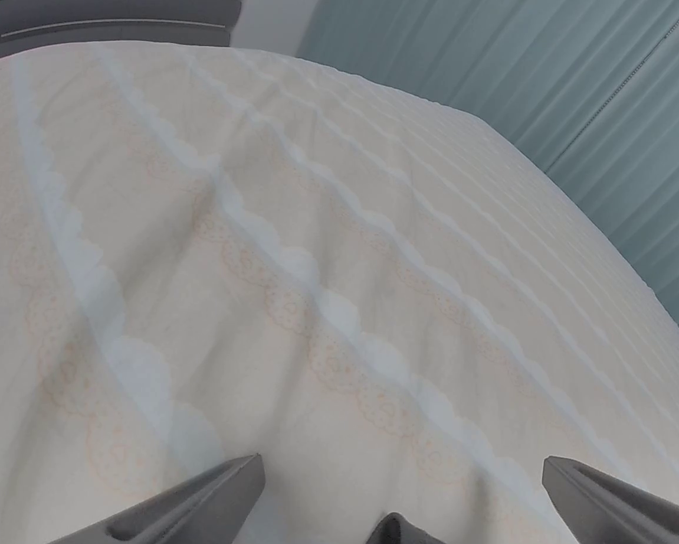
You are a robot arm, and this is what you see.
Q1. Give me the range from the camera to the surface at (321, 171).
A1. The depth of the surface at (321, 171) is 0.209 meters.

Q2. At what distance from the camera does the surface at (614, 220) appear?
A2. The estimated depth of the surface at (614, 220) from the camera is 0.991 meters.

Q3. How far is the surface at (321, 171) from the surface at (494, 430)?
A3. The Euclidean distance from the surface at (321, 171) to the surface at (494, 430) measures 0.188 meters.

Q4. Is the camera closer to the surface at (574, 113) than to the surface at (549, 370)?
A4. no

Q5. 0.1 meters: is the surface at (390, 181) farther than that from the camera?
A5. yes

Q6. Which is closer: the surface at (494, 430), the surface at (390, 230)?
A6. Looking at the surface at (494, 430) and the surface at (390, 230), what sits nearer the lens is the surface at (494, 430).

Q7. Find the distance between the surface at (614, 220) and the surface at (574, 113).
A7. The real-world distance between the surface at (614, 220) and the surface at (574, 113) is approximately 0.492 meters.

